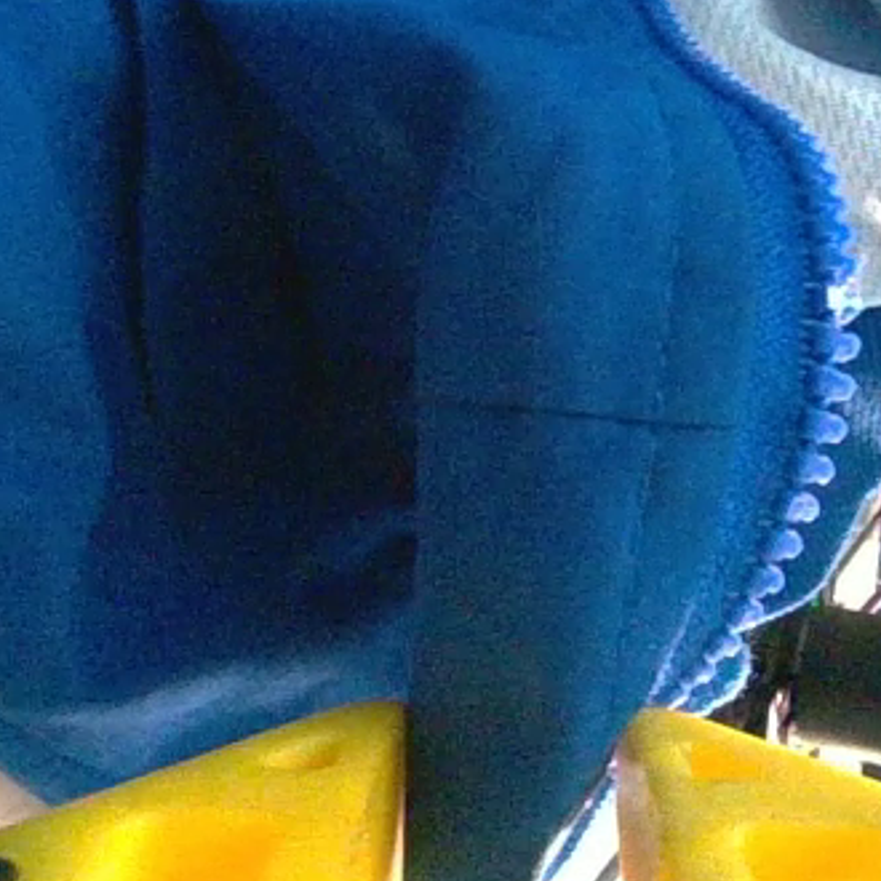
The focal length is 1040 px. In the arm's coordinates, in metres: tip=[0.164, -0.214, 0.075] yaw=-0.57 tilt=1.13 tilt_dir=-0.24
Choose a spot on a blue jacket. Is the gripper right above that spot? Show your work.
Blue jacket: pixel (46, 142)
Spot straight below the gripper: (201, 675)
Gap right in the picture ≈ -0.007 m
Gap up in the picture ≈ 0.056 m
Picture right, in the arm's axes = (cos(yaw), sin(yaw)) = (cos(-0.57), sin(-0.57)) = (0.842, -0.540)
Picture up, in the arm's axes = (-sin(yaw), cos(yaw)) = (0.540, 0.842)
Move = gap right * picture right + gap up * picture up = -0.007 * (0.842, -0.540) + 0.056 * (0.540, 0.842) = (0.024, 0.051) m
New position = tip + move = (0.164, -0.214) + (0.024, 0.051) = (0.188, -0.163) m
Length of the move = sqrt(0.024^2 + 0.051^2) = 0.056 m
Lined up (within 0.02 m)? 0.056 >= 0.02, so no
